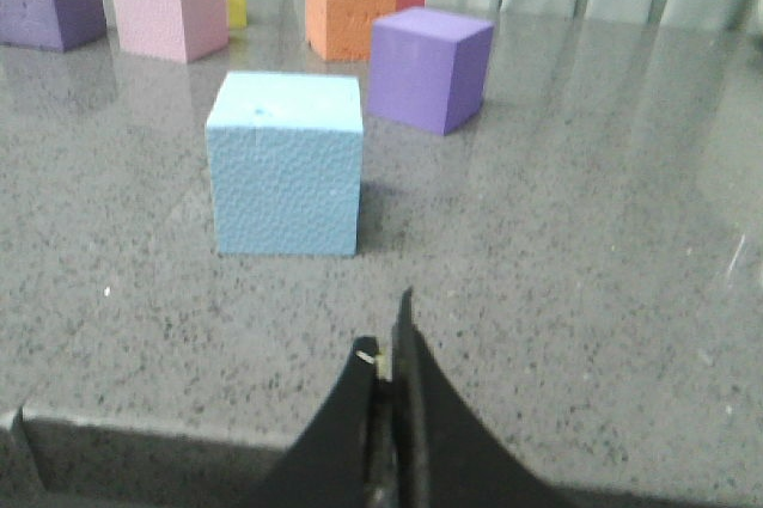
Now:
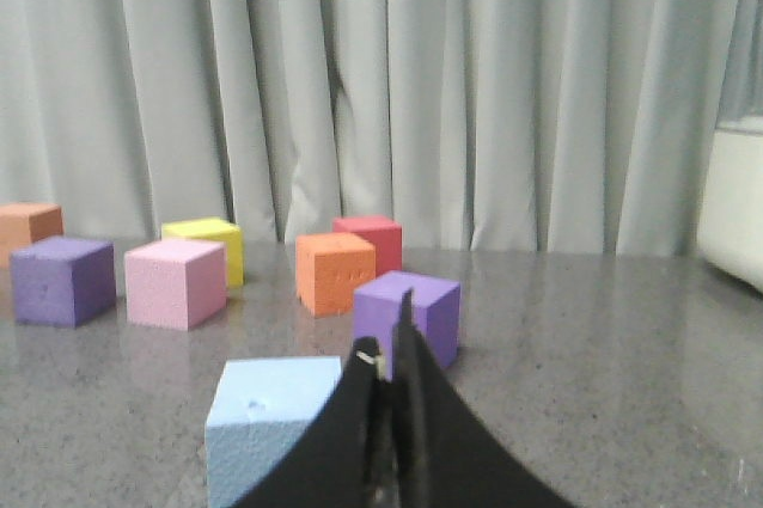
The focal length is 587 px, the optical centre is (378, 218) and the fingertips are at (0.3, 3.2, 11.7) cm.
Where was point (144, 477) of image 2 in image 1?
[145, 190]
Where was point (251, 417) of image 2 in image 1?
[258, 123]
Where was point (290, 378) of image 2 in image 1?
[300, 92]
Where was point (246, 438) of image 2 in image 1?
[253, 143]
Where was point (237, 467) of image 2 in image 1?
[243, 175]
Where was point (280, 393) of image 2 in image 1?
[290, 105]
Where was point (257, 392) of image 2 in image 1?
[264, 102]
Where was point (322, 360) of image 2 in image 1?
[336, 79]
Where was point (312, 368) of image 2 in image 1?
[325, 87]
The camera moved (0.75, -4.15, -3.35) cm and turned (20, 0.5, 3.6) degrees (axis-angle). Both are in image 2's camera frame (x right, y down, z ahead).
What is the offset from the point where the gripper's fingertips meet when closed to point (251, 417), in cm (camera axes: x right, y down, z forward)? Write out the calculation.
In image 1: (258, 123)
Lens distortion: small
Corrected for the turn = (258, 123) rotated by (-20, -0.5, -3.6) degrees = (252, 338)
Disparity in y = 338 - 417 = -79 px
Pixels from centre = 338 - 218 = 120 px
Depth = (focal length · move down - pixels from centre · move ahead) / disparity = (587 · (-4.15) - 120 · (-3.35)) / (-79) = (-2436.05 - (-402)) / (-79) = -2034.05 / (-79) = 25.7 cm
Right of the camera = (x - centre x) · depth / focal length = (251 - 378) · 25.7 / 587 = -5.6 cm
Down from the camera = (y - centre y) · depth / focal length = (417 - 218) · 25.7 / 587 = 8.7 cm
From the fingertips = (right, down, depth) - fingertips = (-5.6, 8.7, 25.7) - (0.3, 3.2, 11.7) = (-5.9, 5.5, 14.0) cm
Between the fingers? no
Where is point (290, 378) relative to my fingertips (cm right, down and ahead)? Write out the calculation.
In image 1: (300, 92)
Lens distortion: small
Corrected for the turn = (300, 92) rotated by (-20, -0.5, -3.6) degrees = (294, 304)
Disparity in y = 304 - 378 = -74 px
Pixels from centre = 304 - 218 = 86 px
Depth = (focal length · move down - pixels from centre · move ahead) / disparity = (587 · (-4.15) - 86 · (-3.35)) / (-74) = (-2436.05 - (-288.1)) / (-74) = -2147.95 / (-74) = 29.0 cm
Right of the camera = (x - centre x) · depth / focal length = (290 - 378) · 29.0 / 587 = -4.3 cm
Down from the camera = (y - centre y) · depth / focal length = (378 - 218) · 29.0 / 587 = 7.9 cm
From the fingertips = (right, down, depth) - fingertips = (-4.3, 7.9, 29.0) - (0.3, 3.2, 11.7) = (-4.6, 4.7, 17.3) cm
Between the fingers? no
